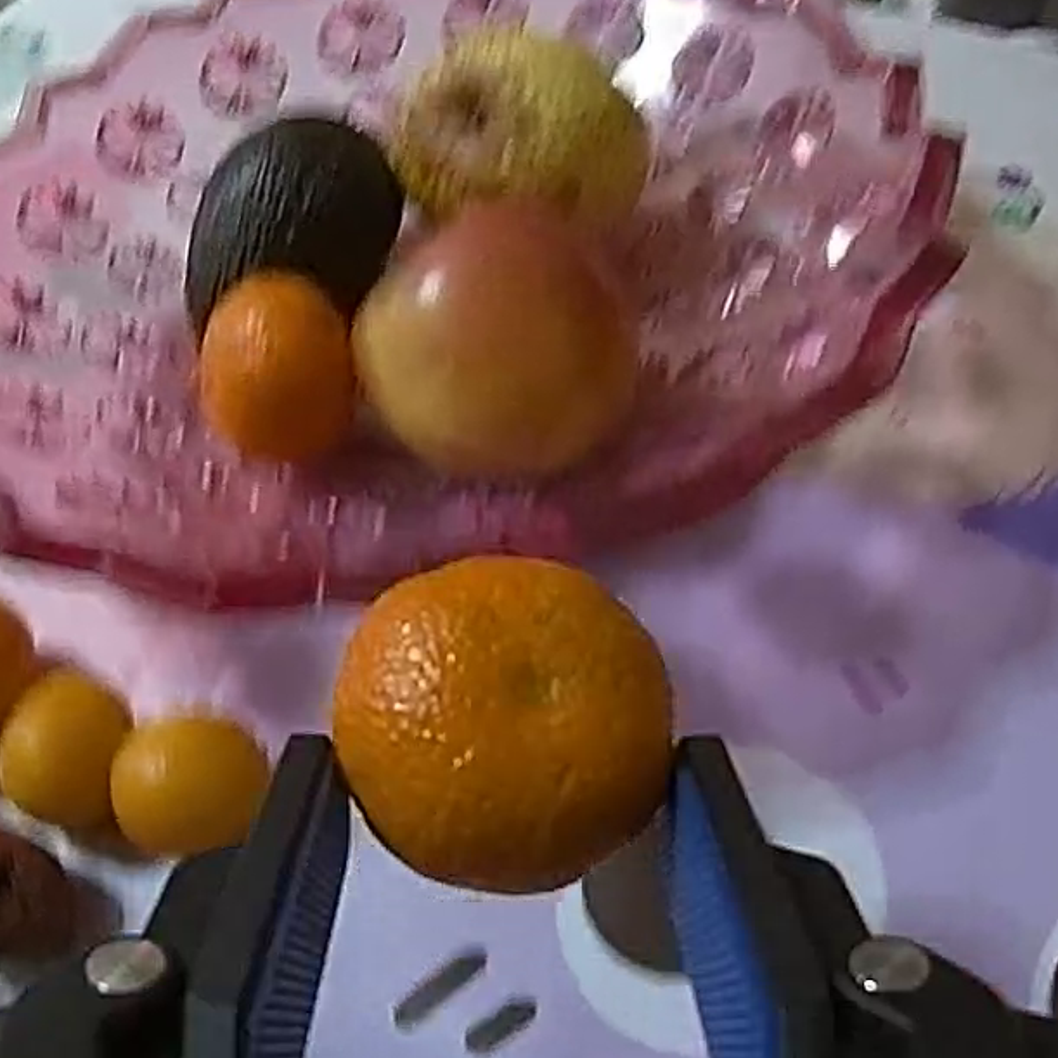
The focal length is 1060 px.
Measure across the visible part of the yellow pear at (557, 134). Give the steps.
Actual span ≈ 7.3 cm
Edges: (396, 111), (652, 149)
Apparent span = sqrt((652 - 396)^2 + (149 - 111)^2) = 259 px
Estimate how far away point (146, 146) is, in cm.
32.0
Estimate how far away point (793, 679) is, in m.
0.230
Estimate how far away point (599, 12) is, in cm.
32.8
